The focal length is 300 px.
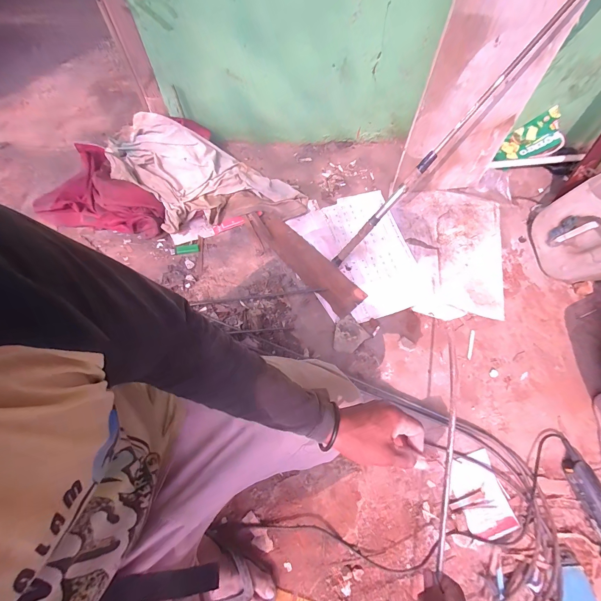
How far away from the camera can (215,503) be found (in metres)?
0.360

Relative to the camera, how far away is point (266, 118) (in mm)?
920

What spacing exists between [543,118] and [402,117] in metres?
0.454

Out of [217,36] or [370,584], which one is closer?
[370,584]

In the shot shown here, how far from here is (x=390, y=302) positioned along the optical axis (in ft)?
2.756

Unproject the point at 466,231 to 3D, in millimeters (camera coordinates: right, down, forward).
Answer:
(527, -219, 936)

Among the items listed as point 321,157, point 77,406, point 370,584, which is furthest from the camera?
point 321,157

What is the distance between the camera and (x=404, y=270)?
87.9cm

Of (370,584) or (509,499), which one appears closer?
(370,584)

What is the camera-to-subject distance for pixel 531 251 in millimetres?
924

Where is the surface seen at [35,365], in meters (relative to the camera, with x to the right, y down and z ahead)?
(-0.145, 0.036, 0.162)

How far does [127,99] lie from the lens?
1022mm

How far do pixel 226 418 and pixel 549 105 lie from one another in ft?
4.200

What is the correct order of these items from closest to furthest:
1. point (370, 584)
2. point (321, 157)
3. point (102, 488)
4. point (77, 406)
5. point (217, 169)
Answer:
point (77, 406), point (102, 488), point (370, 584), point (217, 169), point (321, 157)

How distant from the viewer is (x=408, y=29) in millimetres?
725

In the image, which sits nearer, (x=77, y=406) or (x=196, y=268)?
(x=77, y=406)

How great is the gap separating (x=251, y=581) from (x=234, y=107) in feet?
3.822

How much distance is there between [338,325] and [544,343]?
22.35 inches

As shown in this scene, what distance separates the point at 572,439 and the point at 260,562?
0.800 m

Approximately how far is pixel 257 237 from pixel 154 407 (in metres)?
0.597

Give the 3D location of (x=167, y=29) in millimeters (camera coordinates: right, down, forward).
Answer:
(-307, -625, 680)

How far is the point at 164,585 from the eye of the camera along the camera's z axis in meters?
0.310

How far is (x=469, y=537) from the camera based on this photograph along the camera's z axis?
0.652m
